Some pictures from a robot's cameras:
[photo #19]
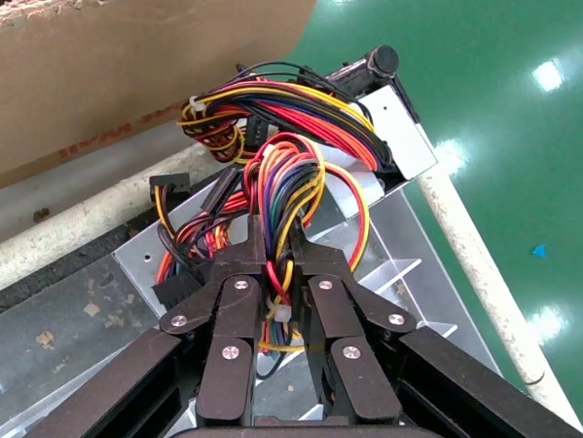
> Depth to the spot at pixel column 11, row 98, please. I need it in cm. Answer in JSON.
{"estimate_cm": 22.3}
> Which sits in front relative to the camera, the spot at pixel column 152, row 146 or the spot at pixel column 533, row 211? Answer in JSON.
{"estimate": "spot at pixel column 152, row 146"}
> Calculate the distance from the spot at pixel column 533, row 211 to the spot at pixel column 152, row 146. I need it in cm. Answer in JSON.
{"estimate_cm": 184.1}
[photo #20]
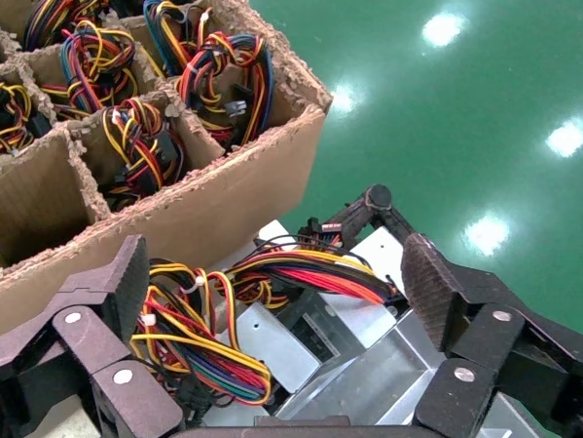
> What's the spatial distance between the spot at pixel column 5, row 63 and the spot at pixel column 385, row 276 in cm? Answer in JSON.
{"estimate_cm": 34.6}
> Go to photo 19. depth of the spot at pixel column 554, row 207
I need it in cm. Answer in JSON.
{"estimate_cm": 195.0}
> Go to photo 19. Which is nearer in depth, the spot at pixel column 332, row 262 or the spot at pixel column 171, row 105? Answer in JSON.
{"estimate": "spot at pixel column 332, row 262"}
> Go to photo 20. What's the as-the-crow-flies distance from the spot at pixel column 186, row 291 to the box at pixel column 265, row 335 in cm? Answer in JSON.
{"estimate_cm": 7.8}
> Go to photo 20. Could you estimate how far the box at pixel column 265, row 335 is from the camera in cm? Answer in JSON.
{"estimate_cm": 32.1}
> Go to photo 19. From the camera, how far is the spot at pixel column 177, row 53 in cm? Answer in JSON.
{"estimate_cm": 28.2}
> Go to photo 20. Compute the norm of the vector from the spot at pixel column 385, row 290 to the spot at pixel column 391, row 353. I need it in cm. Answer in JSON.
{"estimate_cm": 20.6}
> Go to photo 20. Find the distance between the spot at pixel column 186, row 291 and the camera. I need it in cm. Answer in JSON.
{"estimate_cm": 27.7}
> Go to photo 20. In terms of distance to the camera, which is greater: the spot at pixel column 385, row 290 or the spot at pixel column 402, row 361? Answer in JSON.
{"estimate": "spot at pixel column 402, row 361"}
